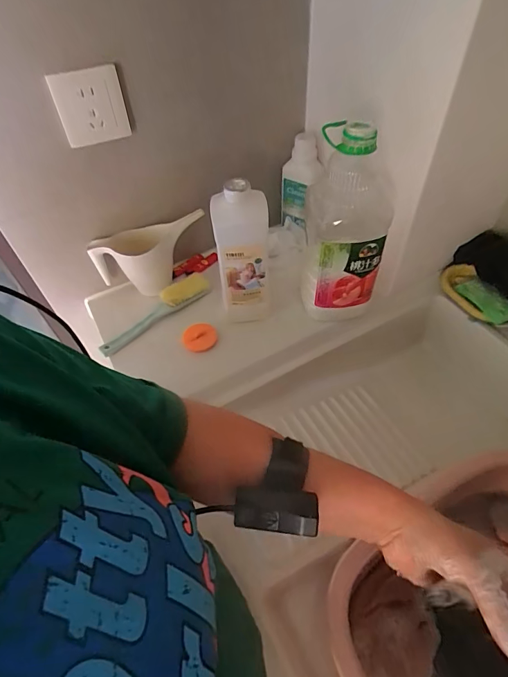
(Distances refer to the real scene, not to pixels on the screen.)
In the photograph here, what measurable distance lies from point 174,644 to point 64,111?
0.599 metres

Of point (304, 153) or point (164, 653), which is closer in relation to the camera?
point (164, 653)

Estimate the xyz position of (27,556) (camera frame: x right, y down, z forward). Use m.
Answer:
(-0.100, 0.096, 0.169)

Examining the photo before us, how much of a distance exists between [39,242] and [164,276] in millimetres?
199

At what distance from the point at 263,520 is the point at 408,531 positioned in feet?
0.428

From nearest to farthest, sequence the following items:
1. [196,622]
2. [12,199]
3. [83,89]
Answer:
[196,622], [83,89], [12,199]

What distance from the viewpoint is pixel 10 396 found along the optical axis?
20.6 centimetres

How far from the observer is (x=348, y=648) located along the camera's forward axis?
37.5 cm

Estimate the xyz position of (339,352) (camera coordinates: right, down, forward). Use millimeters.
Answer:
(143, 24, 643)

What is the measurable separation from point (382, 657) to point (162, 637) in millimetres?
352

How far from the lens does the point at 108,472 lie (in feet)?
0.761

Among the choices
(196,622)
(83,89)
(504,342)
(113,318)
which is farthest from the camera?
(113,318)

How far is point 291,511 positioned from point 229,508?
54 millimetres

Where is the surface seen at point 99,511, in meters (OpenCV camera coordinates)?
(-0.083, 0.093, 0.207)

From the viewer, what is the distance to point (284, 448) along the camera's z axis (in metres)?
0.373

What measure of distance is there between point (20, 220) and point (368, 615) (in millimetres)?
701

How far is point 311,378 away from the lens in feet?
2.073

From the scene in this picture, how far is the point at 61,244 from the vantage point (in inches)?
24.25

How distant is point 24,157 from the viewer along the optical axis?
1.730 ft

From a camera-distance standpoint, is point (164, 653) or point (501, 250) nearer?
point (164, 653)

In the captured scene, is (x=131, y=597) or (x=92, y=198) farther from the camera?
(x=92, y=198)

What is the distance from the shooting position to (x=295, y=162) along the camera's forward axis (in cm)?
66.4

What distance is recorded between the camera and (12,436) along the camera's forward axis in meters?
0.193
